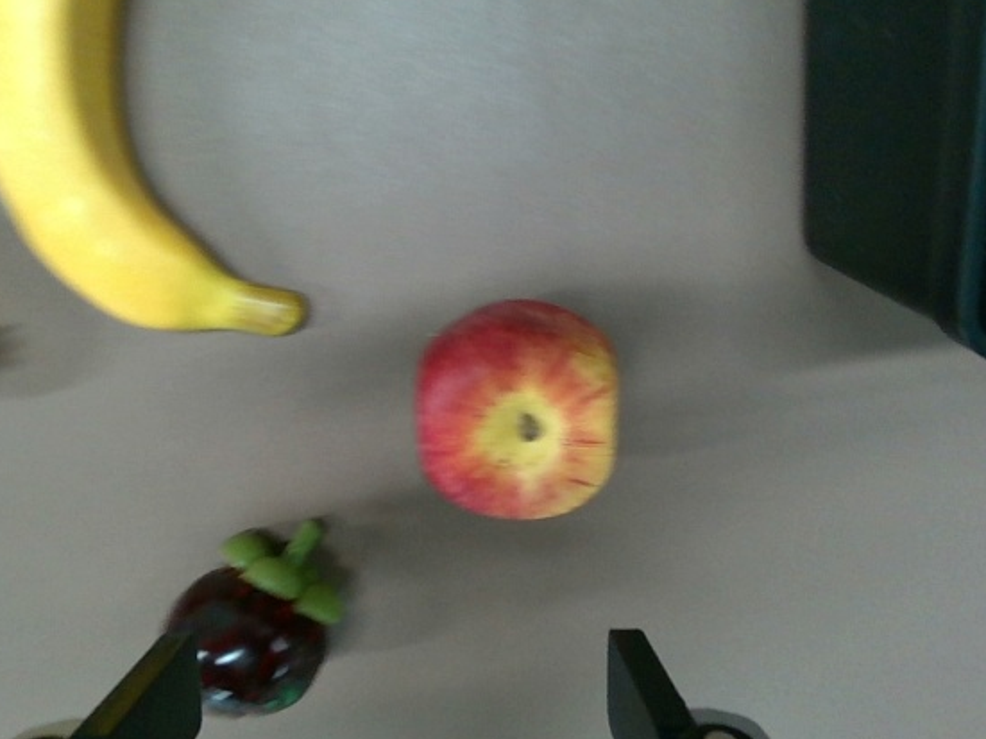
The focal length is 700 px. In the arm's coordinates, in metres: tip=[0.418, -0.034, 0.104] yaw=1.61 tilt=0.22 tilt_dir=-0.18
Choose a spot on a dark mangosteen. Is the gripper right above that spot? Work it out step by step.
Dark mangosteen: pixel (258, 628)
Spot straight below the gripper: (439, 454)
Gap right in the picture ≈ -0.063 m
Gap up in the picture ≈ -0.048 m
Picture right, in the arm's axes = (cos(yaw), sin(yaw)) = (cos(1.61), sin(1.61)) = (-0.039, 0.999)
Picture up, in the arm's axes = (-sin(yaw), cos(yaw)) = (-0.999, -0.039)
Move = gap right × picture right + gap up × picture up = -0.063 × (-0.039, 0.999) + (-0.048) × (-0.999, -0.039) = (0.050, -0.061) m
New position = tip + move = (0.418, -0.034) + (0.050, -0.061) = (0.468, -0.095) m
Length of the move = √(0.050² + (-0.061)²) = 0.079 m
Lined up (within 0.02 m)? 0.079 ≥ 0.02, so no
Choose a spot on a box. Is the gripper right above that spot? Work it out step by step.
Box: pixel (911, 126)
Spot straight below the gripper: (439, 454)
Gap right in the picture ≈ 0.122 m
Gap up in the picture ≈ 0.116 m
Picture right, in the arm's axes = (cos(yaw), sin(yaw)) = (cos(1.61), sin(1.61)) = (-0.039, 0.999)
Picture up, in the arm's axes = (-sin(yaw), cos(yaw)) = (-0.999, -0.039)
Move = gap right × picture right + gap up × picture up = 0.122 × (-0.039, 0.999) + 0.116 × (-0.999, -0.039) = (-0.121, 0.117) m
New position = tip + move = (0.418, -0.034) + (-0.121, 0.117) = (0.297, 0.083) m
Length of the move = √((-0.121)² + 0.117²) = 0.168 m
Lined up (within 0.02 m)? 0.168 ≥ 0.02, so no
